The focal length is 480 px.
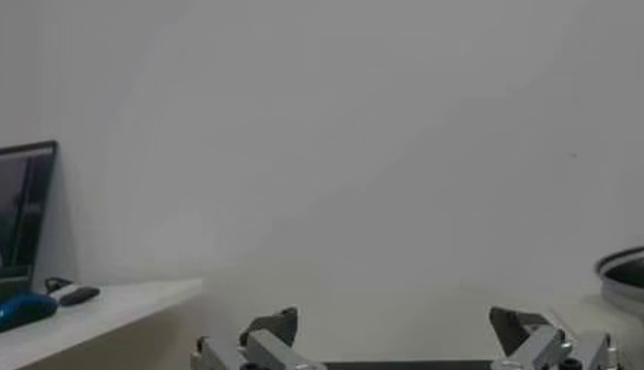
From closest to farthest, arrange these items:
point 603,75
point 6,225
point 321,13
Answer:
point 603,75, point 321,13, point 6,225

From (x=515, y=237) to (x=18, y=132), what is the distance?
2.570ft

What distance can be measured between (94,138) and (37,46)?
0.177m

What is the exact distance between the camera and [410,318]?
2.155 feet

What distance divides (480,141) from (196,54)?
17.00 inches

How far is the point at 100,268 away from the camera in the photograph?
2.552ft

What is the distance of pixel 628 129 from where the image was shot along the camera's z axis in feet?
1.914

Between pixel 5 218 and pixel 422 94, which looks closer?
pixel 422 94

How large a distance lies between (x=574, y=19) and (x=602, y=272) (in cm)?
37.7

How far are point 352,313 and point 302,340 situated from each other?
85 mm

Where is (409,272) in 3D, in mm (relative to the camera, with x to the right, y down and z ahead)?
(122, 122, 657)

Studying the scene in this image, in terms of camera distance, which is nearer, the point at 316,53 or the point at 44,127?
the point at 316,53

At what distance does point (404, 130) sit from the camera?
0.658m

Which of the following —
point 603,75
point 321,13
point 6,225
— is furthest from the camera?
point 6,225

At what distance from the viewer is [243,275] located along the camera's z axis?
2.357 ft

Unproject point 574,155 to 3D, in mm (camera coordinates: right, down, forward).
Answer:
(331, -39, 601)

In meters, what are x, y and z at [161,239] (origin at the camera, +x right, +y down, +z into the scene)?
(-0.240, 0.083, 0.752)

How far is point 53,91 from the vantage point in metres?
0.802

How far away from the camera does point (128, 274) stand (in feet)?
2.509

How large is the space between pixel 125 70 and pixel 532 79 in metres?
0.596

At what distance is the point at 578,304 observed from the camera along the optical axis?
0.359 m

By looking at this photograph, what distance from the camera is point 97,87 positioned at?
78.2 centimetres

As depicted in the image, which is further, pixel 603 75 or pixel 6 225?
pixel 6 225
